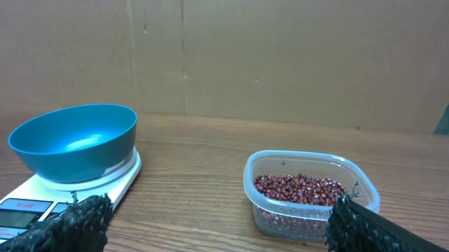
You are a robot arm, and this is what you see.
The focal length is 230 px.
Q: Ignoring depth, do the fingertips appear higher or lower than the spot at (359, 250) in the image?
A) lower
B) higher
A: B
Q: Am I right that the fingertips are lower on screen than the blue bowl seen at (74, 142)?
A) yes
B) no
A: A
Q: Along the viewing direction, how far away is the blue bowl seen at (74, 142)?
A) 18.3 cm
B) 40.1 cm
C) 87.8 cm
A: B
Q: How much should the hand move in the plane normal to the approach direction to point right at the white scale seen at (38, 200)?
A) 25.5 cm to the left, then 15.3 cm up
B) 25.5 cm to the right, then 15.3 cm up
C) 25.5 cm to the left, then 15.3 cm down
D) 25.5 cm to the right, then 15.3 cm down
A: C
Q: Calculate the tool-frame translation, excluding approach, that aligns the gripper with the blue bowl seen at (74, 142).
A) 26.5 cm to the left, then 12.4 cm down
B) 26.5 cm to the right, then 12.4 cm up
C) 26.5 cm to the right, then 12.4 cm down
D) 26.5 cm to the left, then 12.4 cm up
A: A
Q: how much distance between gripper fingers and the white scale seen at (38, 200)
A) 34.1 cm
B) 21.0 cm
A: A
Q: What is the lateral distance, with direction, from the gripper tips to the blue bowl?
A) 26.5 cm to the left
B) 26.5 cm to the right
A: A
